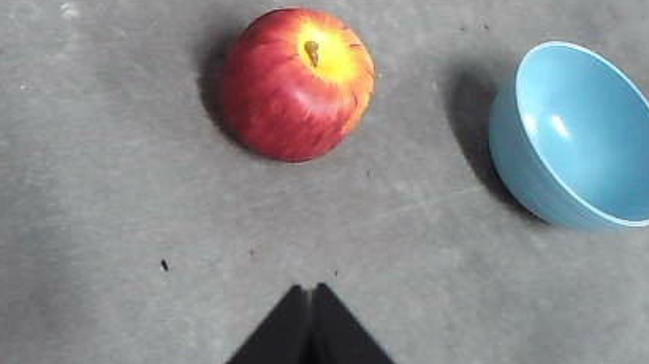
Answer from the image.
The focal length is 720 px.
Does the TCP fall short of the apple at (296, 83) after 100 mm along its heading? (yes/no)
Yes
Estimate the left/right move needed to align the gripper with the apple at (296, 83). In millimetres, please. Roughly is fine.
Left: 7 mm
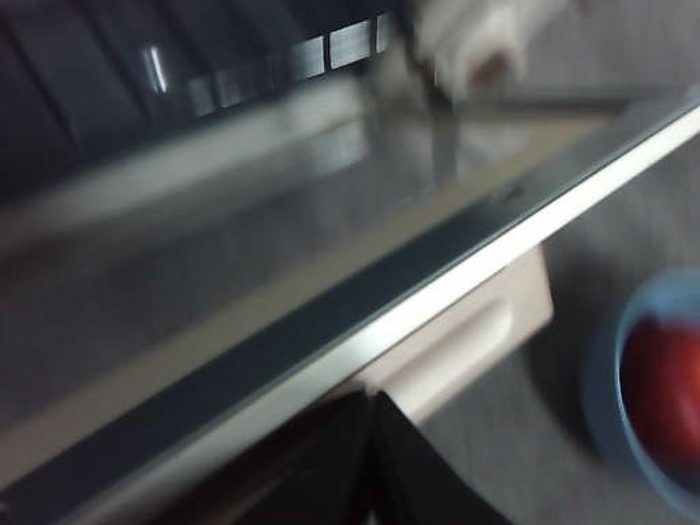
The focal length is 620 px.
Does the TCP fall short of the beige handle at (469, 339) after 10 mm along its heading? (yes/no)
Yes
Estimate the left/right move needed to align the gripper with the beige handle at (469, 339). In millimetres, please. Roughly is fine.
Right: 23 mm
